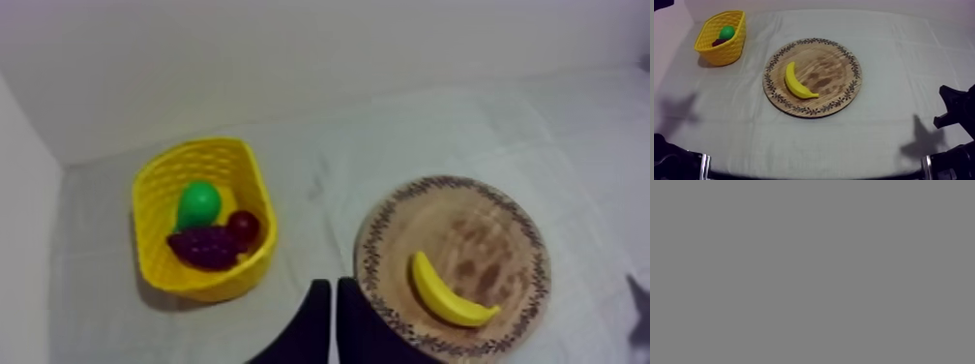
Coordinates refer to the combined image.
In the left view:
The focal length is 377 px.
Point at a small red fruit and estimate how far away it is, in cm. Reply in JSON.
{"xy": [242, 228], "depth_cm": 52.8}
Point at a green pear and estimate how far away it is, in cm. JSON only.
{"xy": [197, 205], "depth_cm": 55.2}
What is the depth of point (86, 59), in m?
0.509
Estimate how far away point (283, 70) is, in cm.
65.8
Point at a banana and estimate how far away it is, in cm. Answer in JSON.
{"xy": [447, 297], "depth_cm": 48.6}
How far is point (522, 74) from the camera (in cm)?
80.6
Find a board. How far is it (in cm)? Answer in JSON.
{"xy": [487, 233], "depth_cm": 55.7}
